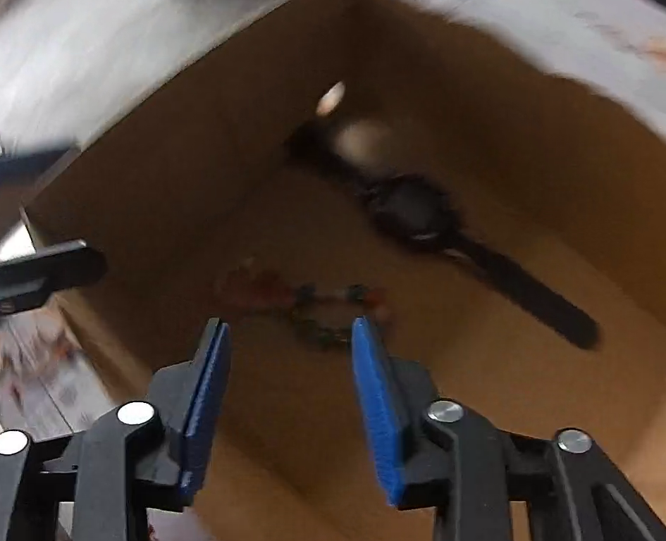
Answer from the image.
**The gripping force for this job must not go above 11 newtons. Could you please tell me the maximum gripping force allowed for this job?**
The maximum gripping force allowed is 11 newtons.

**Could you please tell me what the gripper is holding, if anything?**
Nothing

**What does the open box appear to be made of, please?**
Brown cardboard

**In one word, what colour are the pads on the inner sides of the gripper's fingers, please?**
Blue

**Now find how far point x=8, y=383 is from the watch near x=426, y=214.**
309 mm.

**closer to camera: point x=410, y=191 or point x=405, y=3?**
Point x=405, y=3.

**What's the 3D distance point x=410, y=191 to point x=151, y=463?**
223 mm.

